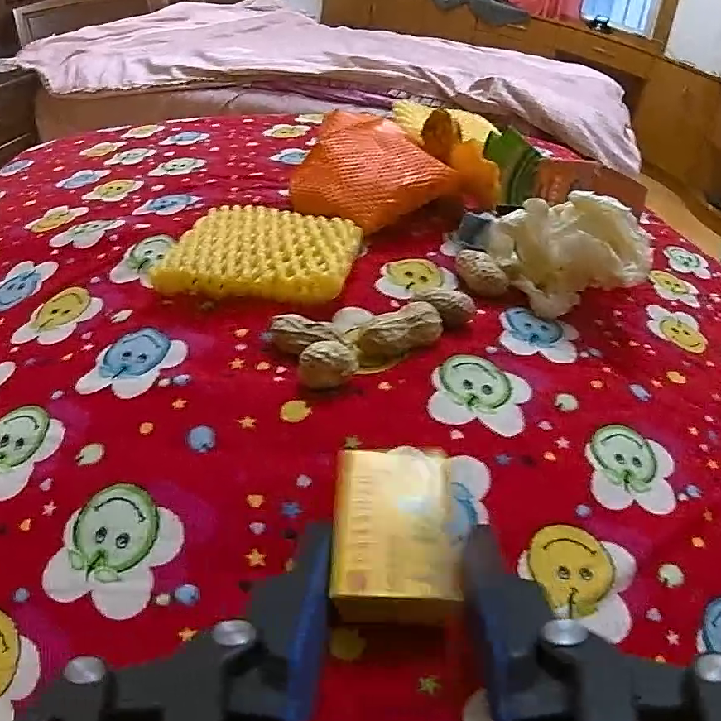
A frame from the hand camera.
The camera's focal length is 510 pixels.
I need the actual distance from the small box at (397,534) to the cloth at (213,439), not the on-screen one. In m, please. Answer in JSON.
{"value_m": 0.066}
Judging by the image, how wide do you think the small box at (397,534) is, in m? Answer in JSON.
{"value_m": 0.028}
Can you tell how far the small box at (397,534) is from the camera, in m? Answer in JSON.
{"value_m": 0.112}
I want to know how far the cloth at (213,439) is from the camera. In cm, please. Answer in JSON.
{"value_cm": 14.4}
